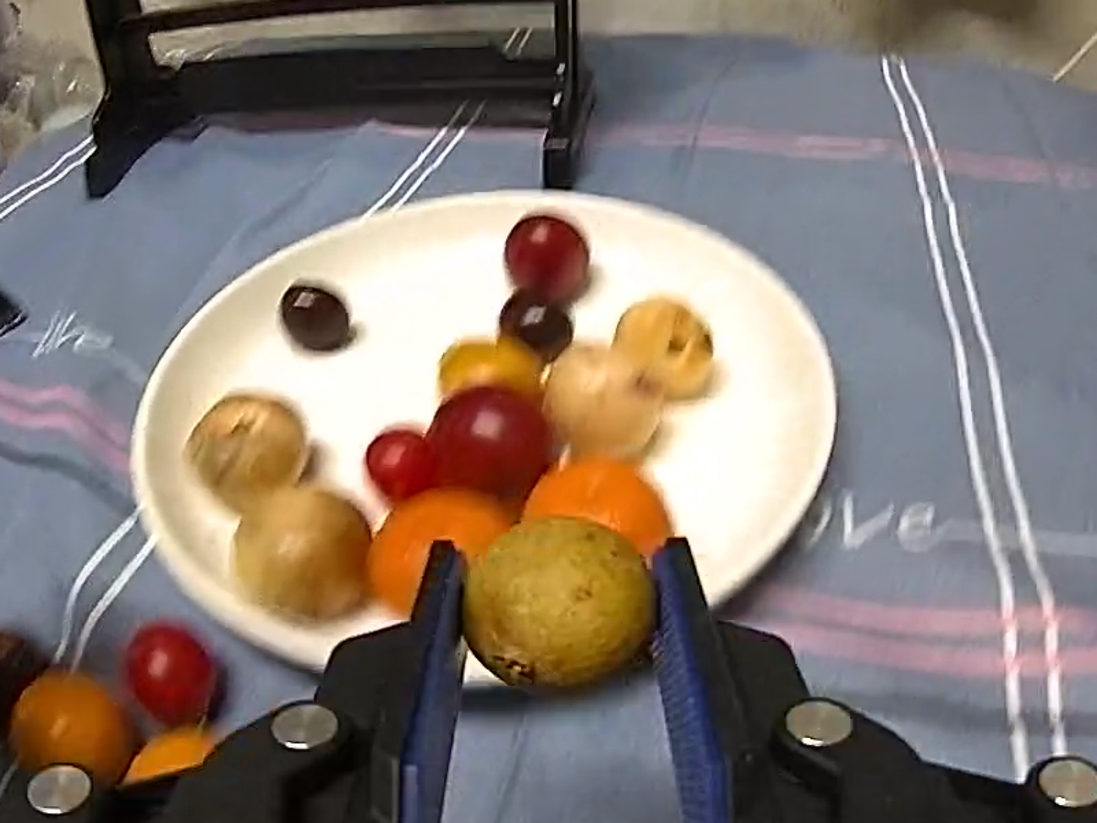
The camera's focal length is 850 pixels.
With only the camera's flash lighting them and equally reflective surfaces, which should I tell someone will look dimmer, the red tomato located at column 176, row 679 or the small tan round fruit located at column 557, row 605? The red tomato.
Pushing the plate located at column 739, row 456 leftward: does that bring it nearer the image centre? Yes.
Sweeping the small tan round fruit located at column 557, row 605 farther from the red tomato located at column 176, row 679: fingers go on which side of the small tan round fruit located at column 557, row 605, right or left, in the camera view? Left.
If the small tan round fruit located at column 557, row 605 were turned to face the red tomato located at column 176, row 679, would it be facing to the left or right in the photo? Left.
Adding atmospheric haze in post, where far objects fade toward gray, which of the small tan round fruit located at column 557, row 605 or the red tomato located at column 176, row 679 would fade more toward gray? The red tomato.
